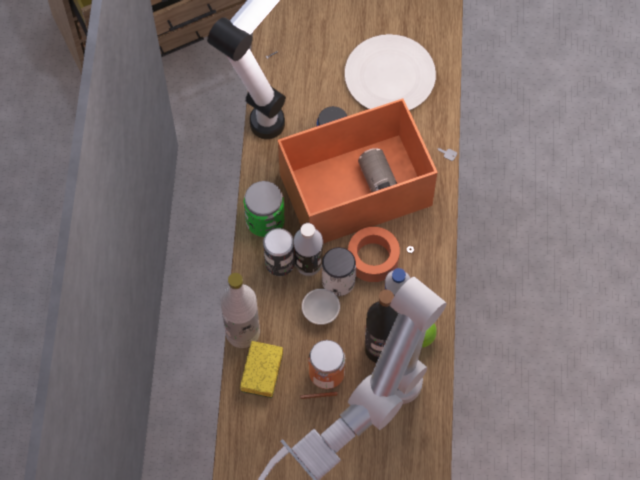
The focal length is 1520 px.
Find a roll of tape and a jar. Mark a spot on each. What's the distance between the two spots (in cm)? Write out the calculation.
Roll of tape: pixel (379, 239), depth ≈ 341.5 cm
Jar: pixel (376, 170), depth ≈ 344.5 cm
Difference in the image plane ≈ 15.7 cm
Depth difference = 344.5 − 341.5 = 3.0 cm
Distance = √(difference in the image plane² + depth difference²) = √(15.7² + 3.0²) = 16.0 cm
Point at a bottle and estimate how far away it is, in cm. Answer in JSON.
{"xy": [379, 325], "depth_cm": 313.9}
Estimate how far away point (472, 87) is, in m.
4.651
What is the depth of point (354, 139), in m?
3.485
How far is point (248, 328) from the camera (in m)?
3.242
